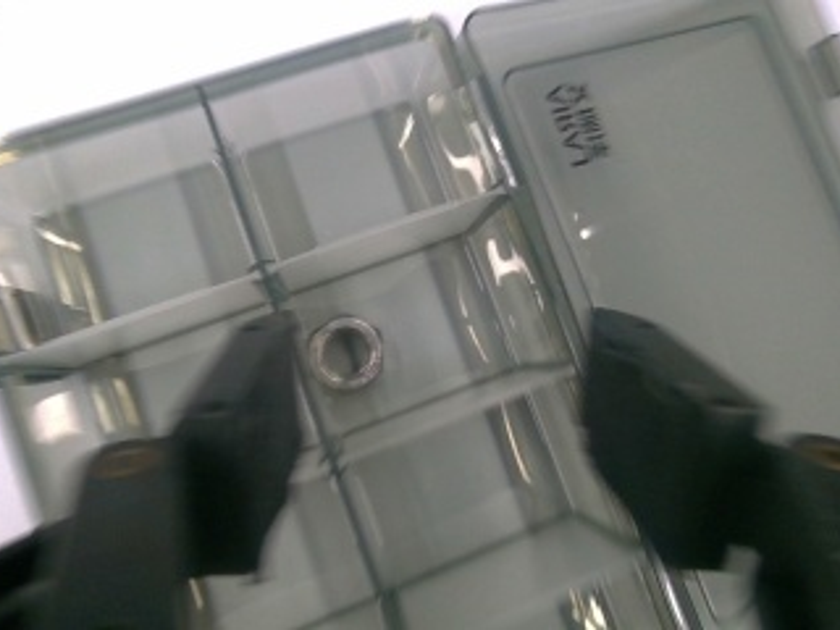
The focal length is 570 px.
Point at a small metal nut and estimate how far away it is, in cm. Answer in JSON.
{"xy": [350, 332], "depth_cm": 17.0}
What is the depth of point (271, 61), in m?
0.14
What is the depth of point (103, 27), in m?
0.18
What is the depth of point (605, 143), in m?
0.18
